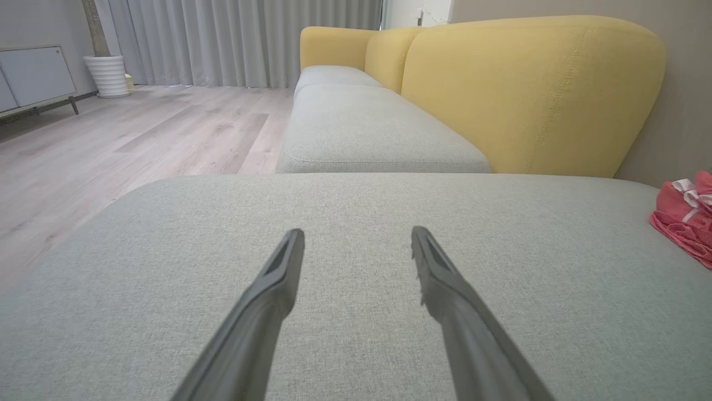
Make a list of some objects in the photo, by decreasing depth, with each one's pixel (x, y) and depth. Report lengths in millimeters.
- gray curtain: [231, 43]; 3142 mm
- white ribbed pot: [108, 73]; 2479 mm
- yellow and gray sofa: [502, 140]; 737 mm

